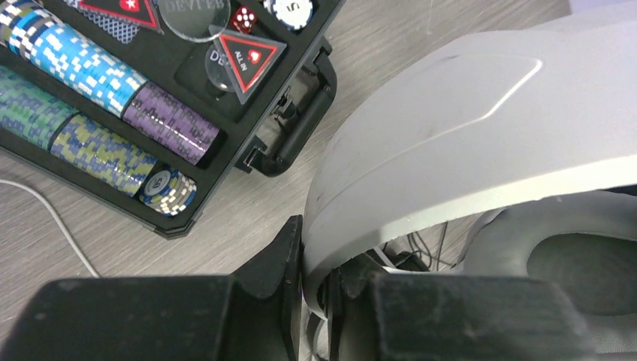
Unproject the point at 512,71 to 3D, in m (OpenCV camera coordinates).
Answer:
(0.039, -0.022, 0.065)

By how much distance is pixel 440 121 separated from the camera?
0.07 metres

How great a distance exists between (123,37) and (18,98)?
8.6cm

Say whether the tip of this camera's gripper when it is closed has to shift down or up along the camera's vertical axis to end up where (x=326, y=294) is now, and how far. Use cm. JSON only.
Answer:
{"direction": "down", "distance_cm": 1.7}

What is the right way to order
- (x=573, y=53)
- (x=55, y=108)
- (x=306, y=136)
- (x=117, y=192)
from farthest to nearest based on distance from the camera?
(x=306, y=136) → (x=117, y=192) → (x=55, y=108) → (x=573, y=53)

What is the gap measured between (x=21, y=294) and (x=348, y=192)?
37.0 centimetres

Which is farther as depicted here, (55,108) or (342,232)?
(55,108)

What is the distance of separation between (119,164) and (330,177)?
0.23 meters

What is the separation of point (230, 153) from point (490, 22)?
1.377ft

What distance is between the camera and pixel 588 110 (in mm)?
56

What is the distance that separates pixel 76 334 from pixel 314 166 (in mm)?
362

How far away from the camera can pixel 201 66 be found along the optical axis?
11.55 inches

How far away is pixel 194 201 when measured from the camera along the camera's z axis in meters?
0.29

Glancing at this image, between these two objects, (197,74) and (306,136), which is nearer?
(197,74)

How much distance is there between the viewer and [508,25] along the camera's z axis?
1.568 ft

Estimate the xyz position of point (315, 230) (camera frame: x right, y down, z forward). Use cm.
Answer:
(-0.1, 1.4, 9.2)

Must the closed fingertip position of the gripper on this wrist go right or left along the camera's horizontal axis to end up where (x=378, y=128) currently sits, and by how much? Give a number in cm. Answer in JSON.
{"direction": "right", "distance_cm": 1.8}

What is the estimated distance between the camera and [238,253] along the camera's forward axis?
0.37 metres

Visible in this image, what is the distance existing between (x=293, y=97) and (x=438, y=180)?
0.32 metres

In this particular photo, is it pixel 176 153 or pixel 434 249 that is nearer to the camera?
pixel 176 153

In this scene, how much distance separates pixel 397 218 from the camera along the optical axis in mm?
69

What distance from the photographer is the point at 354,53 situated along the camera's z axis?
1.284 ft

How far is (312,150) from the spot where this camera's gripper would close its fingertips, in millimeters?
244

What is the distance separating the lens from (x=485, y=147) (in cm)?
6.2

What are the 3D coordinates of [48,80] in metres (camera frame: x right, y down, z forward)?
(-0.205, -0.077, 0.244)

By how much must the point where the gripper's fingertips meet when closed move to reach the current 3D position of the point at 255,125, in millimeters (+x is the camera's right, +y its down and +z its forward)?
(-57, -72, 157)

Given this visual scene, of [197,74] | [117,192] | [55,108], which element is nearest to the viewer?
[55,108]
